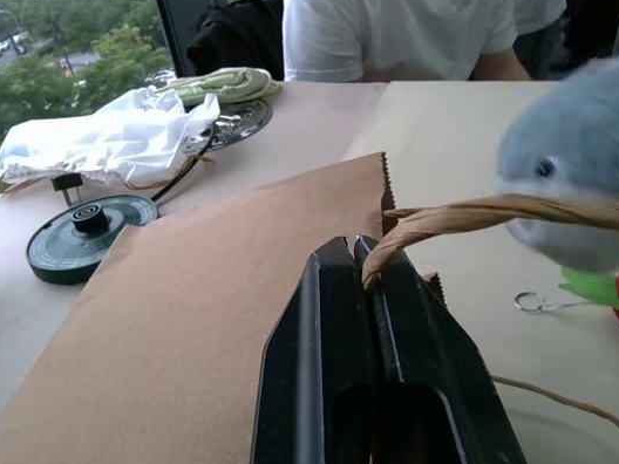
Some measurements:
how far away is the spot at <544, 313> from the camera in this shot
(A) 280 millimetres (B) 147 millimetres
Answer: A
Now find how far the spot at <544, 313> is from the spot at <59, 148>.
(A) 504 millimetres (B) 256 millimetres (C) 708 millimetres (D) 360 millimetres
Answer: A
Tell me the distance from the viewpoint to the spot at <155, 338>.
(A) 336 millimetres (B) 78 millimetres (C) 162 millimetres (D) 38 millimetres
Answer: C
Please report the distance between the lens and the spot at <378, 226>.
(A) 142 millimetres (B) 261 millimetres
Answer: A
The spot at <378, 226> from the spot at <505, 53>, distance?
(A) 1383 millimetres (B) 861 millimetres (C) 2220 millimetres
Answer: B
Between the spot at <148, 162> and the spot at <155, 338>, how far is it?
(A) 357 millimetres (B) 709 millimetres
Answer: A
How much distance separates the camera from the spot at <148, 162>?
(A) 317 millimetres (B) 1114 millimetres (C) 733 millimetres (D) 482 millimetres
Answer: D
